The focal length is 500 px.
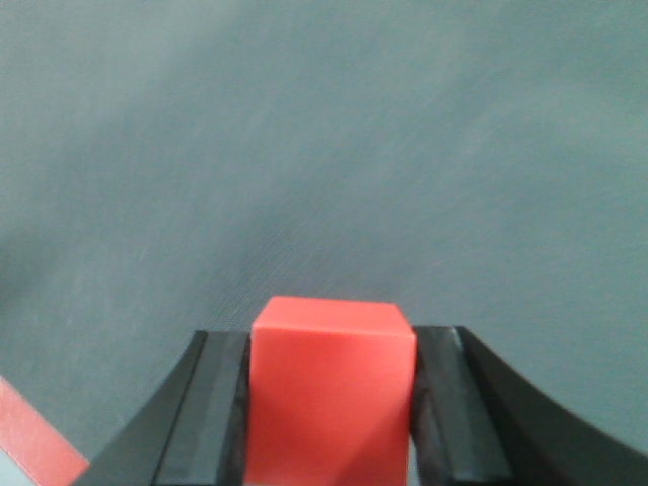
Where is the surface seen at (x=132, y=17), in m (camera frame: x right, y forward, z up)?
(-0.213, 0.558, 0.231)

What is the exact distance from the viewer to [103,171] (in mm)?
453

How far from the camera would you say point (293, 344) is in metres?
0.102

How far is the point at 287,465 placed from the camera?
10.3 cm

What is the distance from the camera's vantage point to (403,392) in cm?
9.8

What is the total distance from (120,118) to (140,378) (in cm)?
25.4

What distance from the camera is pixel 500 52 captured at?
52.9cm

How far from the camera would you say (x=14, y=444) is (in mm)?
337

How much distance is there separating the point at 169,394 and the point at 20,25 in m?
0.609

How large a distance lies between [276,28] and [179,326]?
0.342m

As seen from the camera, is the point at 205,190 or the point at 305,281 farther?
the point at 205,190

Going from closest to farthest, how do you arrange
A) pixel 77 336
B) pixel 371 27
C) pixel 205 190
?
pixel 77 336, pixel 205 190, pixel 371 27

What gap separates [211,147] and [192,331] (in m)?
0.178

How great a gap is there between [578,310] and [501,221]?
9.1cm

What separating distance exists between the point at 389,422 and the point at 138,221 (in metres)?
0.370

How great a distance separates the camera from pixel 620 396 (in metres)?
0.354

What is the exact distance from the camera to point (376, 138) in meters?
0.472

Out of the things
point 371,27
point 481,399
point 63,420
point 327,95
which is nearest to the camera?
point 481,399

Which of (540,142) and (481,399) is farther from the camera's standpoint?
(540,142)

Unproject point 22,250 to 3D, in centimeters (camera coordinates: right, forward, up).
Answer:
(-24.6, 41.2, -2.0)

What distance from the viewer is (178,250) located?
412mm

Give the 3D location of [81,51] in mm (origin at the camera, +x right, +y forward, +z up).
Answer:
(-256, 531, 184)
